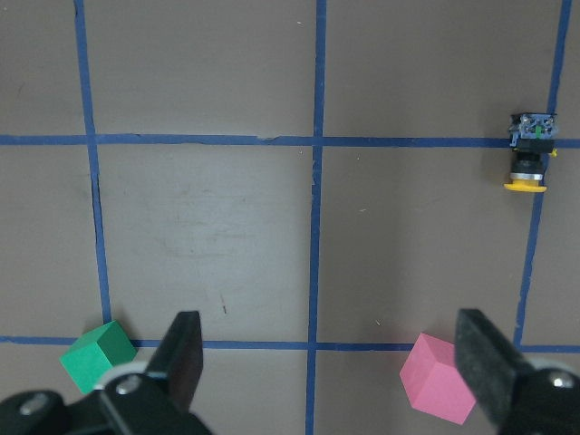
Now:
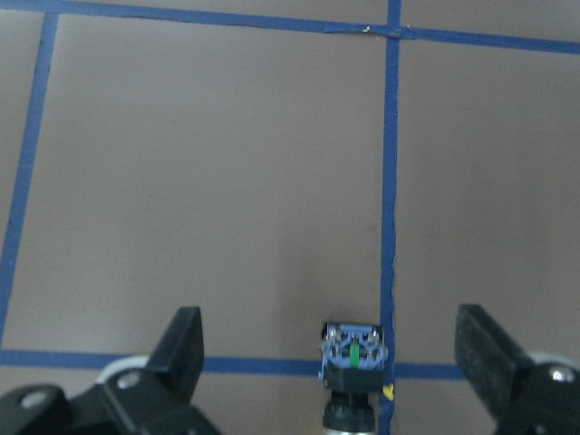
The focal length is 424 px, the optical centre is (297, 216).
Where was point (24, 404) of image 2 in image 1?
on the gripper
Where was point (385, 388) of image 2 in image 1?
[553, 151]
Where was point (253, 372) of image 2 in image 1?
[466, 145]
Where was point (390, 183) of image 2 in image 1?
[564, 18]
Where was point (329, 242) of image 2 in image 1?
[519, 62]
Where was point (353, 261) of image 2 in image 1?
[533, 75]
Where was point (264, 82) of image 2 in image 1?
out of view
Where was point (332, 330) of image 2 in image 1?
[524, 118]
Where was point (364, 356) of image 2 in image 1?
[543, 132]
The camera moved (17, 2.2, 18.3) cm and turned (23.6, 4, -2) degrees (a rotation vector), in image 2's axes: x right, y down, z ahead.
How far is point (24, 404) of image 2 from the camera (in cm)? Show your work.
Match in image 1: it moves with the camera, so can't triangulate
Estimated depth: about 9.0 cm
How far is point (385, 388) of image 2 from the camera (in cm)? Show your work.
Match in image 1: (553, 151)
Lens distortion: small
With the camera's turn undone = (553, 151) rotated by (-23.6, -4, 2) degrees = (519, 336)
Disparity in x = 519 - 385 = 134 px
Pixels from centre = 519 - 297 = 222 px
Depth = (focal length * move right - pixels from centre * move ahead) / disparity = (424 * 17 - 222 * 18.3) / 134 = (7208 - 4062.6) / 134 = 3145.4 / 134 = 23.5 cm
